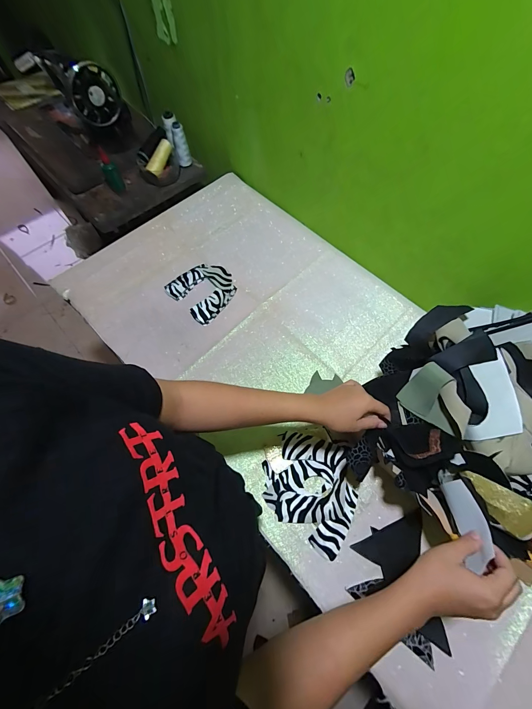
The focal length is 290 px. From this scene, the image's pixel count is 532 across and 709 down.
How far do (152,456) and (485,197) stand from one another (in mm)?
600

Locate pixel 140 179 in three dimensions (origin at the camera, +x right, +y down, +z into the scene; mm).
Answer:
(-383, -537, 881)

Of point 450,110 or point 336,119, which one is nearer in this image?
point 450,110

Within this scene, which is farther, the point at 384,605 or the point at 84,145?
the point at 84,145

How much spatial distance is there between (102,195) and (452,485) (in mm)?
1091

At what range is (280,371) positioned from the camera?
63.4cm

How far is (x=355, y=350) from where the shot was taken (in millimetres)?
659

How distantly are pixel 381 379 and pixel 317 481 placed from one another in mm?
223

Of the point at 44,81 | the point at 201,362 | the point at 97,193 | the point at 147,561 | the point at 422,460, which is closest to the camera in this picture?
the point at 147,561

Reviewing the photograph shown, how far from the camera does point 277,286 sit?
73.0 cm

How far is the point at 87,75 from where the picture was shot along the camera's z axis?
2.385 feet

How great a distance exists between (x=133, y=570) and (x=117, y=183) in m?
1.029

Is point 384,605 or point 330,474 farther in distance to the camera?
point 330,474

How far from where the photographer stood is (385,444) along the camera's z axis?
45.7cm

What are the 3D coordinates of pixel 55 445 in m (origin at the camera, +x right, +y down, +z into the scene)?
(-0.130, 0.056, 0.178)

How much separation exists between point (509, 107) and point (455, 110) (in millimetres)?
75

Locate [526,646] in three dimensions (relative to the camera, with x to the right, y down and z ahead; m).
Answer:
(0.394, 0.442, 0.435)

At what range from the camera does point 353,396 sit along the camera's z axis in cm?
42.8

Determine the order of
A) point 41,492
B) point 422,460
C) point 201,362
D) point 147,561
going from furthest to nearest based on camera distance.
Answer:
point 201,362 > point 422,460 > point 147,561 > point 41,492

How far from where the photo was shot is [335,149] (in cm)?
61.8

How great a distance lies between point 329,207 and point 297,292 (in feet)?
0.772

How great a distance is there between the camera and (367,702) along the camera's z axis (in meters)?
0.940

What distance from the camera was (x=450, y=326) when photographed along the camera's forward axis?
0.473 meters
